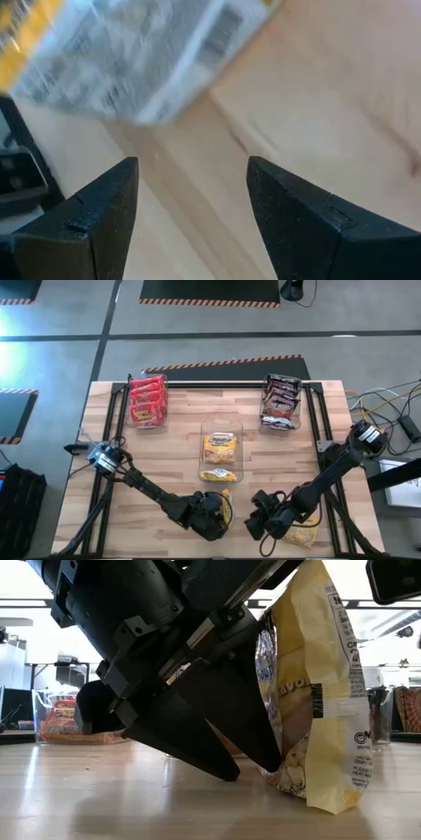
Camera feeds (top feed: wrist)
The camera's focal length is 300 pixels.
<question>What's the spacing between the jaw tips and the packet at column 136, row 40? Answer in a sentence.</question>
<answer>Measured at the fingertips, my distance to the packet at column 136, row 40 is 57 millimeters.</answer>
